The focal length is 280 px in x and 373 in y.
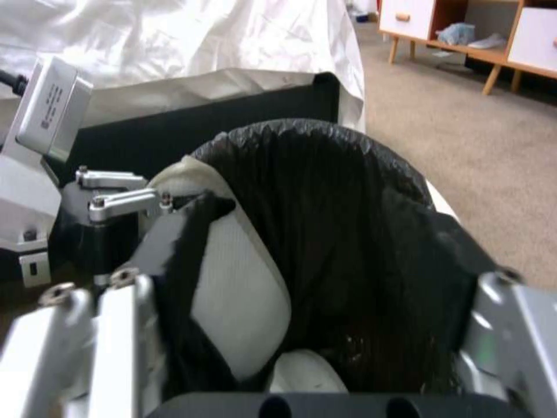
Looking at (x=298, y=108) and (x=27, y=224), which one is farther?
(x=298, y=108)

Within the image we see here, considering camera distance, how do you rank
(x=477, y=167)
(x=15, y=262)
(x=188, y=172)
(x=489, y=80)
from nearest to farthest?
(x=15, y=262)
(x=188, y=172)
(x=477, y=167)
(x=489, y=80)

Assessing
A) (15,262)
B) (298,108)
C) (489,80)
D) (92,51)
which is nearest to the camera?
(15,262)

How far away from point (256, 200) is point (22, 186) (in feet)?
0.517

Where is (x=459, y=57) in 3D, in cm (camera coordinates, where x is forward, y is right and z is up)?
(218.3, 140.0, 88.8)

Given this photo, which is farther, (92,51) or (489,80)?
(489,80)

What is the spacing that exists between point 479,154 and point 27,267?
4.433 ft

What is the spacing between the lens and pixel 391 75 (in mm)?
1926

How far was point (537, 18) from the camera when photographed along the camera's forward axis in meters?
1.297

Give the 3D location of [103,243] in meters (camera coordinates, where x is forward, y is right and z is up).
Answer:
(0.172, -0.108, -0.016)

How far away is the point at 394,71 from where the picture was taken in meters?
1.989

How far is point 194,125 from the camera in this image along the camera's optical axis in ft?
1.808

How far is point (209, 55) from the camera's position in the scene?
1.596 feet

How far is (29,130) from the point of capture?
0.164 metres

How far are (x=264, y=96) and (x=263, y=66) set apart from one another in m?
0.059

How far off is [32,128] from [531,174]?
1.327m

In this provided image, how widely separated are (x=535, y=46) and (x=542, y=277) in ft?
3.595

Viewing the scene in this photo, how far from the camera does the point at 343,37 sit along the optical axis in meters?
0.620

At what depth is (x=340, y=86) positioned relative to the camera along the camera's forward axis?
631mm

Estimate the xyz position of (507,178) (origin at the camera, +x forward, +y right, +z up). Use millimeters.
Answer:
(980, 799, 82)

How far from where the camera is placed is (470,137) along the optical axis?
1.215 metres

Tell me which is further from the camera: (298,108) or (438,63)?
(438,63)
